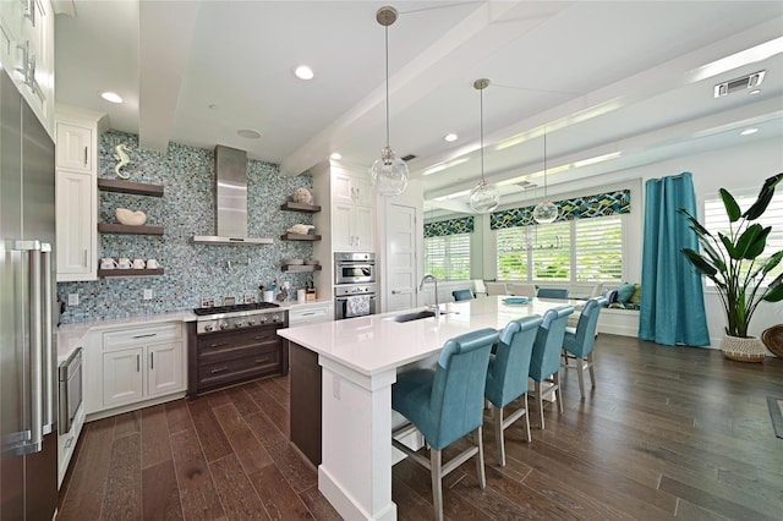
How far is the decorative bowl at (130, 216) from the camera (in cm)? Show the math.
Opposite edges: (115, 214), (146, 219)
Physical span: about 33.0 cm
Span in the image = sqrt((146 - 115)^2 + (219 - 214)^2) = 31 px
Focal length: about 300 px
Depth = focal length * physical span / span in the image = 300 * 33.0 / 31 = 319.4 cm
